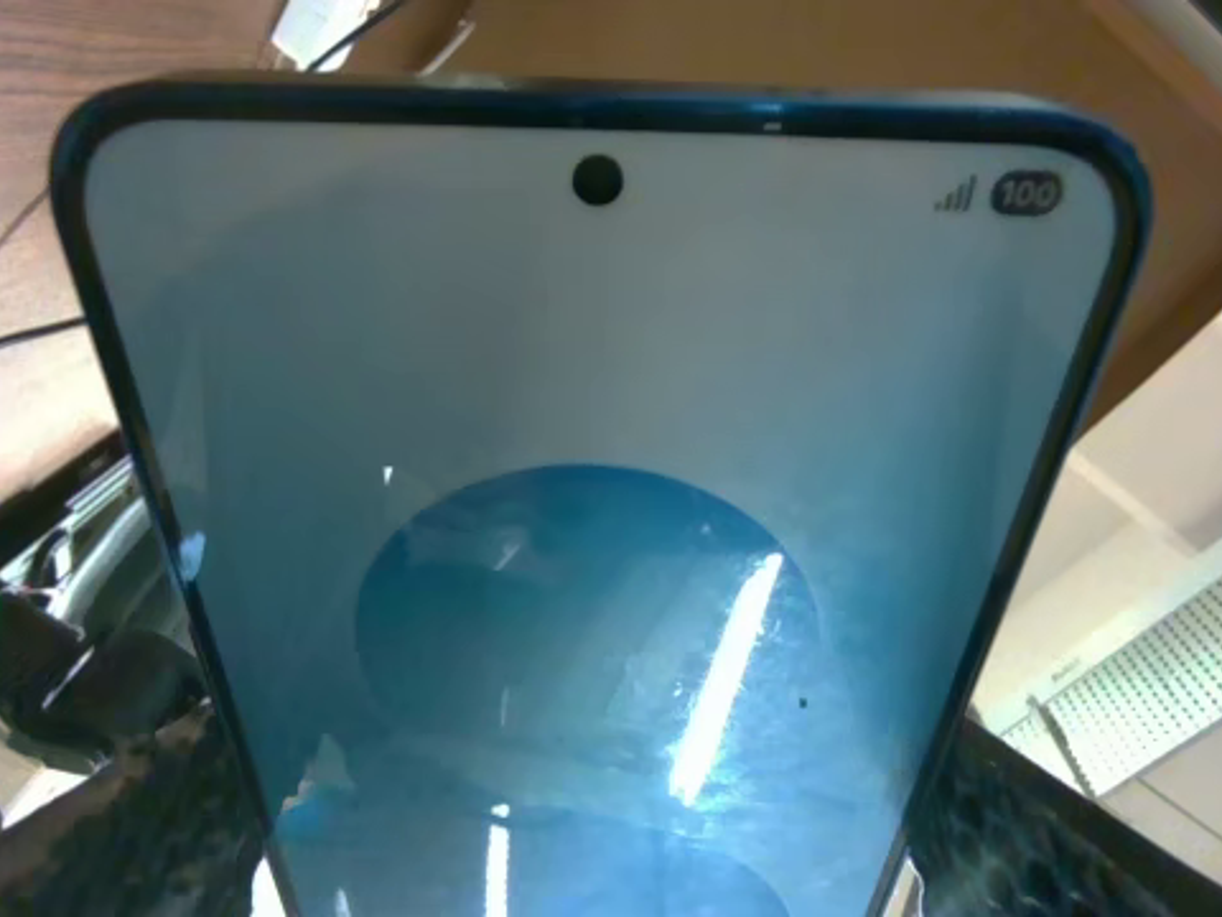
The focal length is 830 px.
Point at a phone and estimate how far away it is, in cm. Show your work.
Pixel: (599, 365)
Edge pixels: (147, 493), (1040, 511)
Span in the image = sqrt((1040 - 147)^2 + (511 - 493)^2) = 893 px
Real span ≈ 7.8 cm
Depth = focal length * real span / span in the image = 830 * 7.8 / 893 = 7.2 cm
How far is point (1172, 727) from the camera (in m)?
1.940
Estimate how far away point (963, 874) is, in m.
0.084
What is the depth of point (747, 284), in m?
0.063
